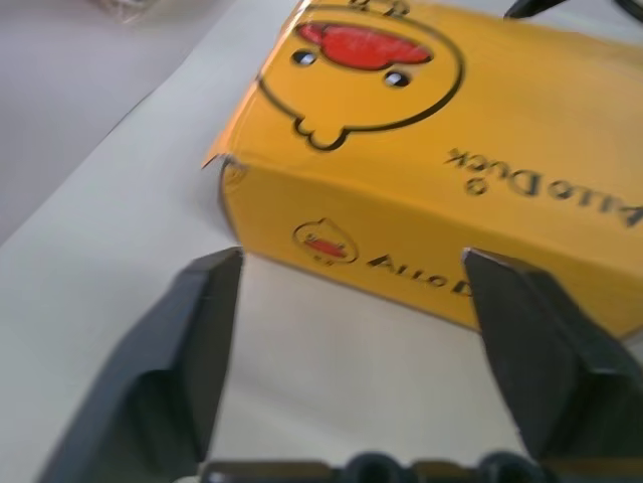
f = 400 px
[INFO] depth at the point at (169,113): 10.3 in
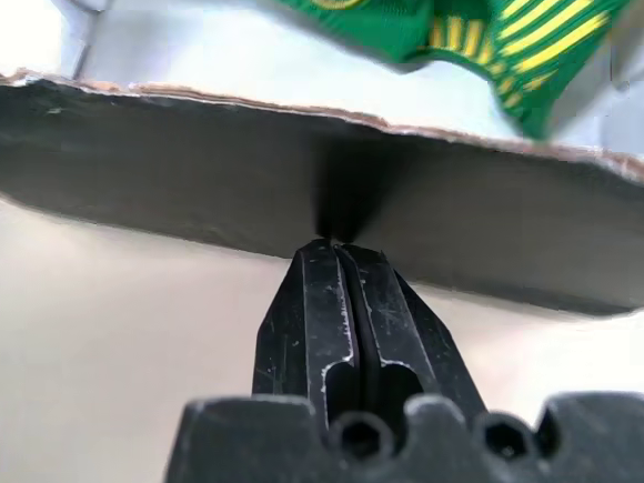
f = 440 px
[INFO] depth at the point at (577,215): 3.0 in
